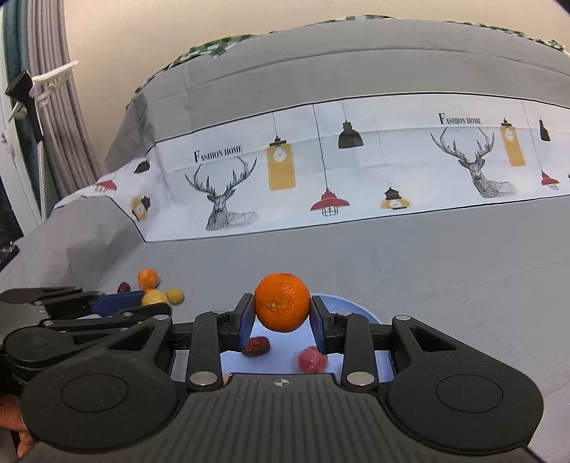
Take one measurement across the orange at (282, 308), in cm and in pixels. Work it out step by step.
Real size ≈ 3.2 cm
Edges: (282, 272), (282, 332)
Apparent size = 332 - 272 = 60 px
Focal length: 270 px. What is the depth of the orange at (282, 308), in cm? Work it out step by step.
Distance = focal length · real size / apparent size = 270 · 3.2 / 60 = 14.4 cm
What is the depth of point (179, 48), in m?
0.671
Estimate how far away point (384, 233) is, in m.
0.431
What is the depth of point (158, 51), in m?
0.676
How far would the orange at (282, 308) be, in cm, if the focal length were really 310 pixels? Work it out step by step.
Distance = focal length · real size / apparent size = 310 · 3.2 / 60 = 16.5 cm
